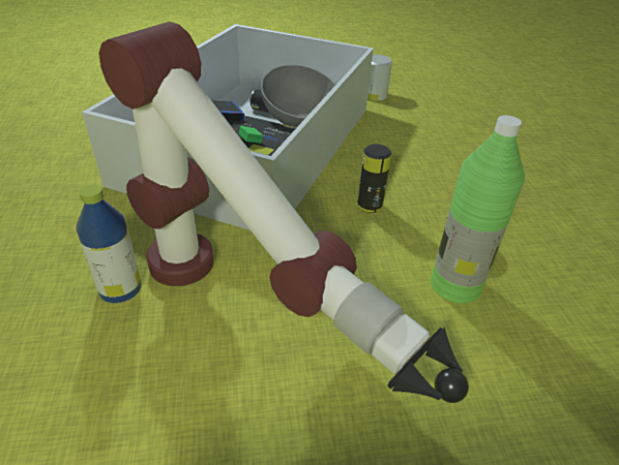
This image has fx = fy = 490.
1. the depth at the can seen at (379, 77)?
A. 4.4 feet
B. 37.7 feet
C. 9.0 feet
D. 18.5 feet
A. 4.4 feet
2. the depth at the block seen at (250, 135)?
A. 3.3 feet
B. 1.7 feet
A. 3.3 feet
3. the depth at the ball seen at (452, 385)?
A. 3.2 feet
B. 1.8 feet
B. 1.8 feet
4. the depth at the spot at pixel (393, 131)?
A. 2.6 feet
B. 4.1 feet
B. 4.1 feet
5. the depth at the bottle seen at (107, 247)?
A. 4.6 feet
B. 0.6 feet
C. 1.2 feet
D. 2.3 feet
D. 2.3 feet
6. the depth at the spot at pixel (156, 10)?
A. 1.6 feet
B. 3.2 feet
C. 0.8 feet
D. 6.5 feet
D. 6.5 feet
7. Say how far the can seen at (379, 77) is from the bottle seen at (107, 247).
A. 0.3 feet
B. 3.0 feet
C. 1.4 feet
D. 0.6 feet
B. 3.0 feet
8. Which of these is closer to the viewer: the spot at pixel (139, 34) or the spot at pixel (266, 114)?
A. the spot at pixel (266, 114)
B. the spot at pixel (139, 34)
B. the spot at pixel (139, 34)
